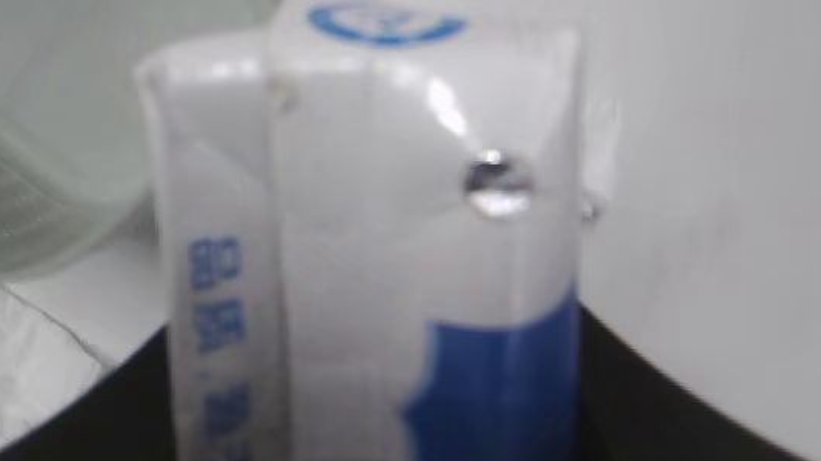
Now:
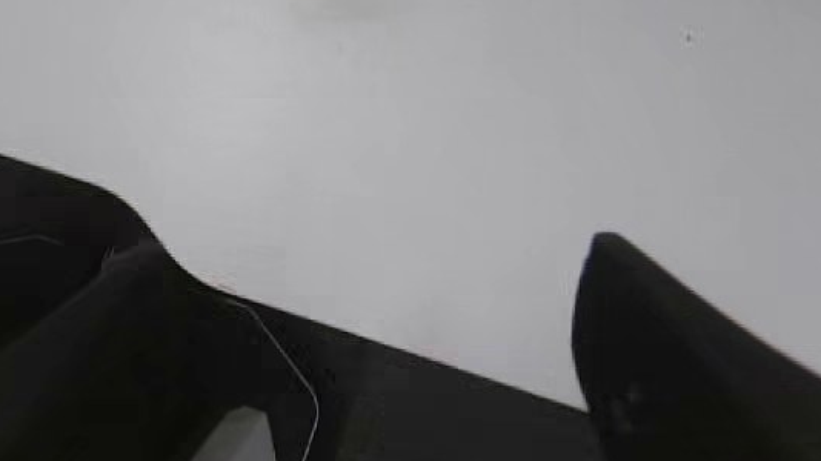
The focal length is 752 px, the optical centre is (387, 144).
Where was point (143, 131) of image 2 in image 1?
out of view
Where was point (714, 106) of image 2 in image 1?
out of view
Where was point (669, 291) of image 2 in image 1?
on the gripper
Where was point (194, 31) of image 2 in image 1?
out of view
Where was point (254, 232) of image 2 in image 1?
out of view
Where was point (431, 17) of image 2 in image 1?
out of view
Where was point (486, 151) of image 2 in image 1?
out of view
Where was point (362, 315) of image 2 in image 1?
out of view
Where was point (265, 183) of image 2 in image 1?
out of view
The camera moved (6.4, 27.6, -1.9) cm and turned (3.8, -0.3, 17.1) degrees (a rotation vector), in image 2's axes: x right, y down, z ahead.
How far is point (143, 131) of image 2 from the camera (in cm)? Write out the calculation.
Match in image 1: out of view, so can't triangulate
Depth by eye ≈ 30.1 cm
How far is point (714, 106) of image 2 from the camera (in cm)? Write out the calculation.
Match in image 1: out of view, so can't triangulate
Depth by eye ≈ 30.1 cm
